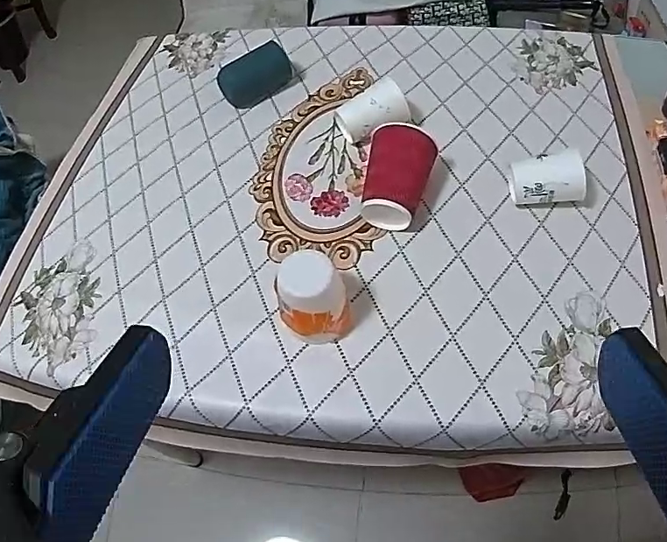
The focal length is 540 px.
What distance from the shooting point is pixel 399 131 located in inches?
25.03

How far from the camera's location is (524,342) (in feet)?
1.805

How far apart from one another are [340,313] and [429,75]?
449mm

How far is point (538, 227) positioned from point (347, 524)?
0.828 metres

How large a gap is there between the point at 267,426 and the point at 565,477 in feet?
2.845

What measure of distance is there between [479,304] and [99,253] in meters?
0.490

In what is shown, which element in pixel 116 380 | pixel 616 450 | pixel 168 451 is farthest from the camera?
pixel 168 451

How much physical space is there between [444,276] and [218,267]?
26.9 centimetres

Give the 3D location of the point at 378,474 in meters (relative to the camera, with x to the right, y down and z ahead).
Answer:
(0.094, 0.468, 1.174)

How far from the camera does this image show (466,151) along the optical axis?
70.3 centimetres

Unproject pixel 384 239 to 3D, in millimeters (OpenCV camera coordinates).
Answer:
(61, -37, 644)

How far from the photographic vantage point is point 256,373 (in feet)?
1.875

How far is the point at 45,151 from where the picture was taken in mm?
1926

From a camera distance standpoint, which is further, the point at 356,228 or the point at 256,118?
the point at 256,118

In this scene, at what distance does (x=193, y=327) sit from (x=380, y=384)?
223 mm

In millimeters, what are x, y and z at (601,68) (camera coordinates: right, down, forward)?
(445, -324, 769)

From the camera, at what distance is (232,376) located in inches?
22.56

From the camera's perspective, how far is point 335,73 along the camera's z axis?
823 millimetres

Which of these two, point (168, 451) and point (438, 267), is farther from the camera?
point (168, 451)

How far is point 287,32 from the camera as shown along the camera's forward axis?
2.968 ft

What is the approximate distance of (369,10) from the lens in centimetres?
131.7

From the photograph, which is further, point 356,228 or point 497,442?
point 356,228

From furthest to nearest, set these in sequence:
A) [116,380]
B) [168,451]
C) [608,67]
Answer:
[168,451]
[608,67]
[116,380]
